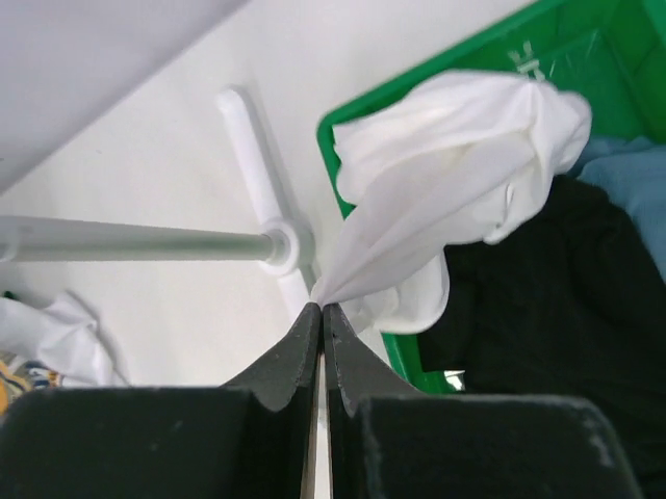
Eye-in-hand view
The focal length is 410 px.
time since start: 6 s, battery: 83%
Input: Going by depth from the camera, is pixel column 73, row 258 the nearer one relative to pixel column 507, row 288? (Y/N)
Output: Y
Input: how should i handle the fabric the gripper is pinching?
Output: keep a firm but gentle pinch on it and lift slowly so it doesn't slip or snag.
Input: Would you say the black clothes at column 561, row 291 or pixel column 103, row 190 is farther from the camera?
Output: Pixel column 103, row 190
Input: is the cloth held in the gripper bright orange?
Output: no, it's white
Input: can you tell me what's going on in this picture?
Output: a dark gripper is holding a piece of white cloth over a green bin with black and blue fabric in it, next to a white pole on a pale surface.
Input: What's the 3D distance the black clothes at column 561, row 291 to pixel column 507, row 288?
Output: 33 mm
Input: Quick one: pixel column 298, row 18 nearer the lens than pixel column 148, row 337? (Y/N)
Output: Y
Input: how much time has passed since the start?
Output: 6 seconds
